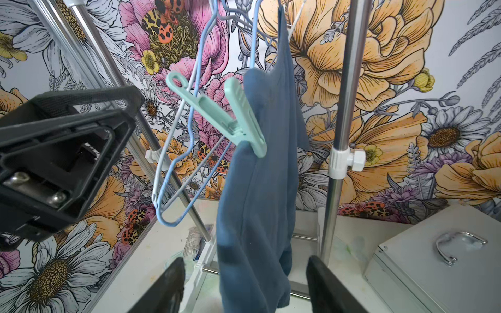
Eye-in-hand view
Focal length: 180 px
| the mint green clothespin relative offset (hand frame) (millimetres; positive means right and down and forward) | (-4, -54, +52) |
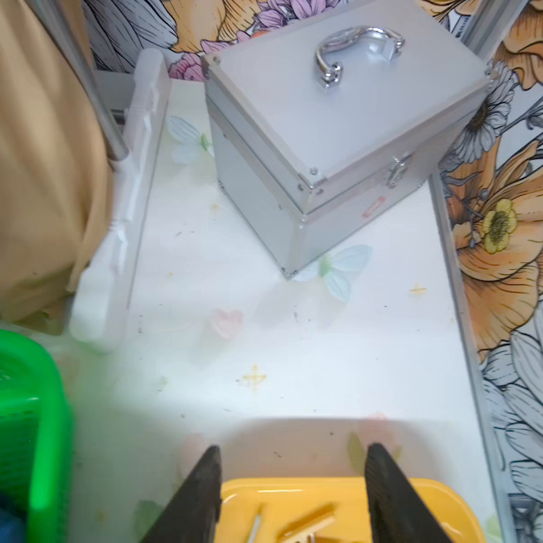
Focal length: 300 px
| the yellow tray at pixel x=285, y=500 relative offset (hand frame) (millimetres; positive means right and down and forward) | (-10, +215, +111) |
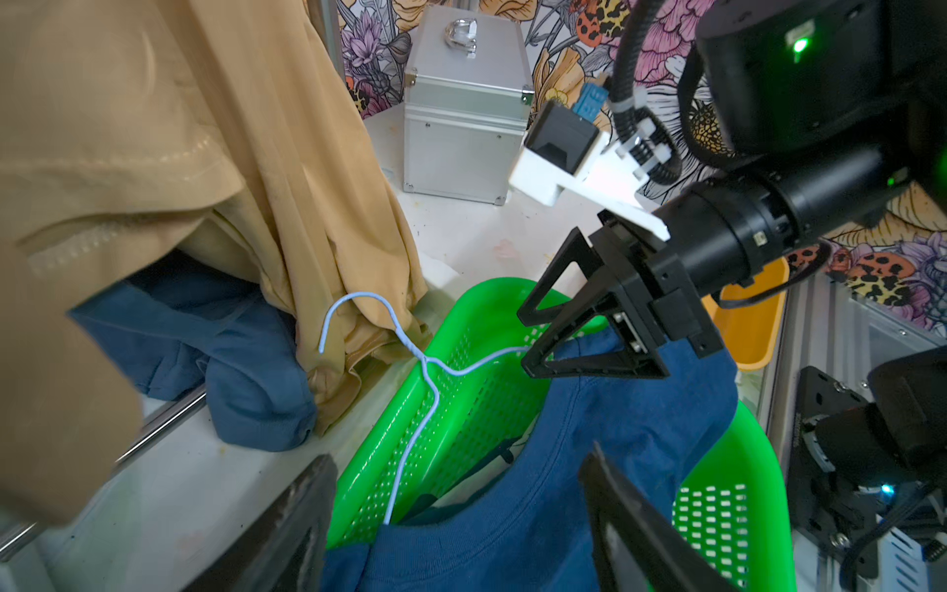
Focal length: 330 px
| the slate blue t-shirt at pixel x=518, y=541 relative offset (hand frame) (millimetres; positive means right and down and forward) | (+35, +144, +58) |
